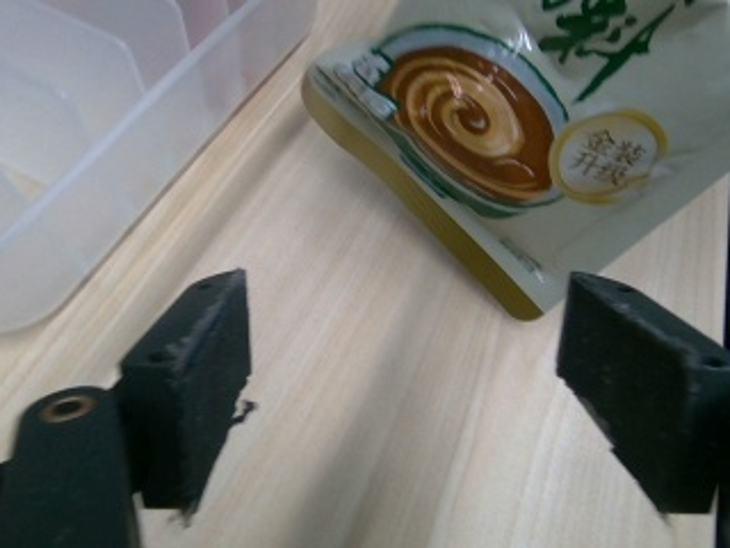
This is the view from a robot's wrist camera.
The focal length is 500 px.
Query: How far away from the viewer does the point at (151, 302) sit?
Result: 0.177 meters
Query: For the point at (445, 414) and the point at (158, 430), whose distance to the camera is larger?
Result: the point at (445, 414)
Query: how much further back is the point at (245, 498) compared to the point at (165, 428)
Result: 0.081 meters
